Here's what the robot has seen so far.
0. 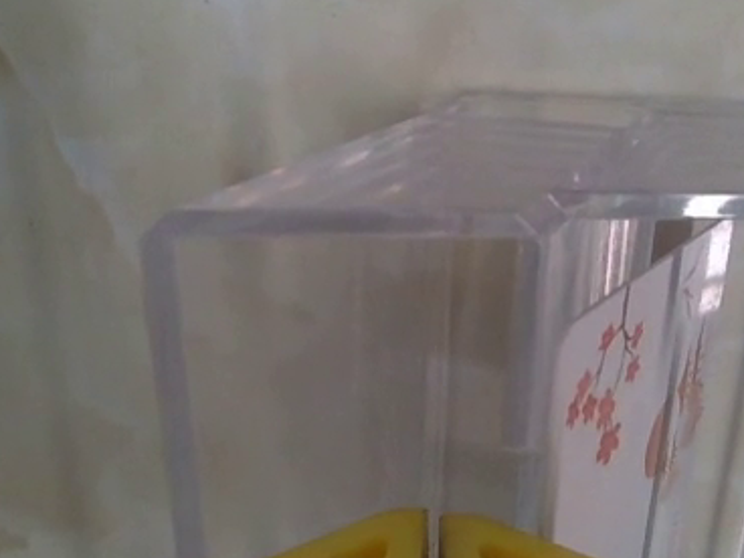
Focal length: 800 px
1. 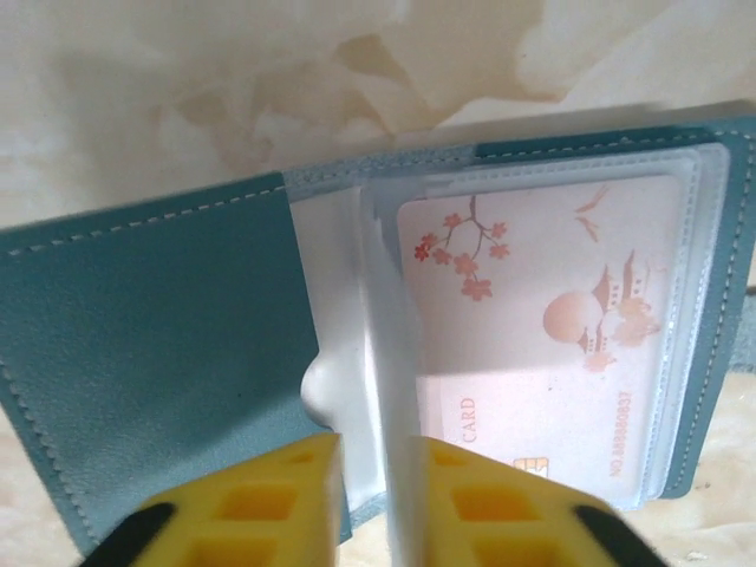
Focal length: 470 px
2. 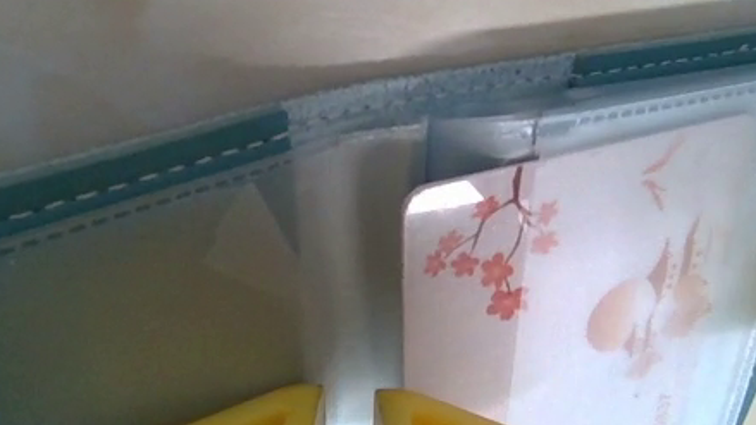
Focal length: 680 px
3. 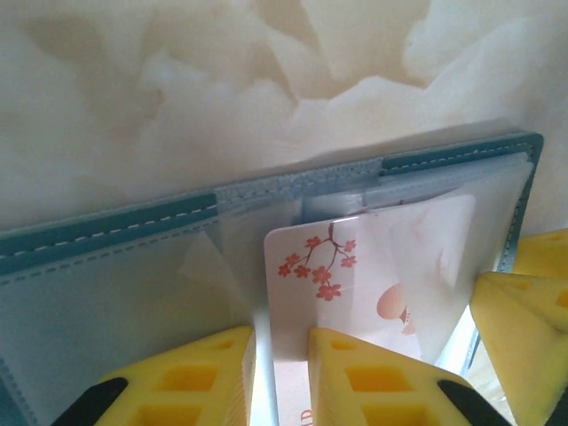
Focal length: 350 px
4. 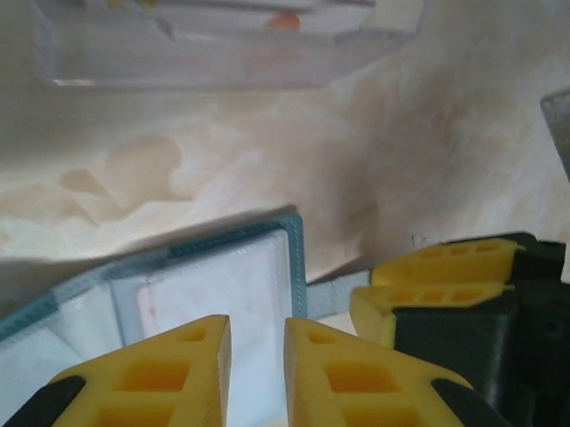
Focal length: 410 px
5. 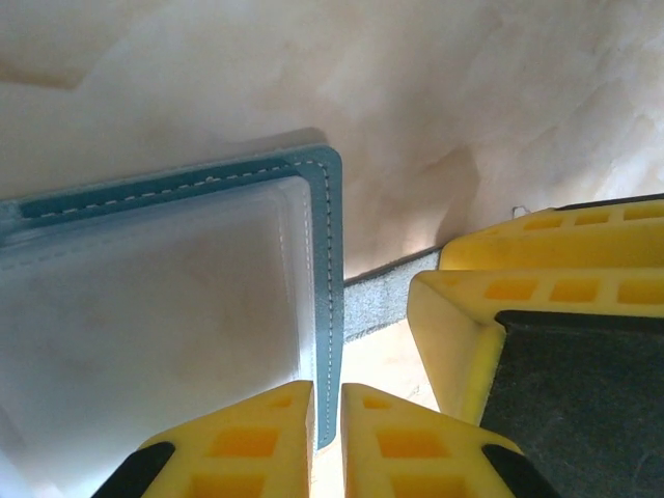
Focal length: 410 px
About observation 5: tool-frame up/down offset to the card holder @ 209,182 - 0.05 m up
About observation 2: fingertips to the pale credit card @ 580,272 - 0.04 m
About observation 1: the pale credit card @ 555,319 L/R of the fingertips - right
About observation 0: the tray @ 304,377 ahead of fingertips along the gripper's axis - 0.05 m
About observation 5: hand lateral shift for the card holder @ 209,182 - 0.02 m left
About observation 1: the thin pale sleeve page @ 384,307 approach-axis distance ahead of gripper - 0.02 m
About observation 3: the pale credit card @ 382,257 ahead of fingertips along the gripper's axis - 0.01 m
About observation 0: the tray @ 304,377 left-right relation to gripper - left
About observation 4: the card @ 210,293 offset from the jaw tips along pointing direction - 0.05 m
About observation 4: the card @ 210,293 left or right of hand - left
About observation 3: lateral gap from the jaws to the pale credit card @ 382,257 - 0.03 m right
